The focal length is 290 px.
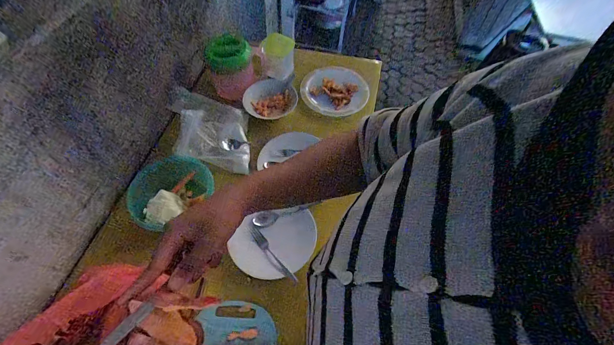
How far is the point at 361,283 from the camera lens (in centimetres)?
25.2

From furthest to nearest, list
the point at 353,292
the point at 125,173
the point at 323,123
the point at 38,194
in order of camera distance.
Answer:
1. the point at 323,123
2. the point at 125,173
3. the point at 38,194
4. the point at 353,292

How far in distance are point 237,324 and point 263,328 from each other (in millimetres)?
52

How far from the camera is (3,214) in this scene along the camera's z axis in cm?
50.1

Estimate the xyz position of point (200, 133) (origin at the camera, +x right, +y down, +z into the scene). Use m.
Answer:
(-0.278, -0.102, 0.768)

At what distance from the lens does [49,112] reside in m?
0.56

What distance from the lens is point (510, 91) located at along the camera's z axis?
22.5 cm

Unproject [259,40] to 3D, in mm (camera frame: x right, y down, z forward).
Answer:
(-137, -383, 849)

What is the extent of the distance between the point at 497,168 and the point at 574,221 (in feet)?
0.18

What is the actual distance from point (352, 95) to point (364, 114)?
78mm

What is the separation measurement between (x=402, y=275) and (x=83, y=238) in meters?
0.65

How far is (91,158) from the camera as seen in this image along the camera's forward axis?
62.5 centimetres

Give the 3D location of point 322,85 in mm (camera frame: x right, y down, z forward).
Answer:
(48, -263, 888)

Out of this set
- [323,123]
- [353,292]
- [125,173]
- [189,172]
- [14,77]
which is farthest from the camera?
[323,123]

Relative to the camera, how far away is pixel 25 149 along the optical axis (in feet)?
1.70

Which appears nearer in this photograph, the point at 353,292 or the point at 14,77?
the point at 353,292

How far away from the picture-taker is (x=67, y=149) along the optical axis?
589 millimetres

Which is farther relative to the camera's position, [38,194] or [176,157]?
[176,157]

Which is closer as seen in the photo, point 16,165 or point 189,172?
point 16,165

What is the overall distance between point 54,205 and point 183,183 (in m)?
0.25

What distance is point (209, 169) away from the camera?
0.76 metres

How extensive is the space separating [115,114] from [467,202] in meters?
0.72

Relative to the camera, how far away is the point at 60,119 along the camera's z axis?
1.878 feet
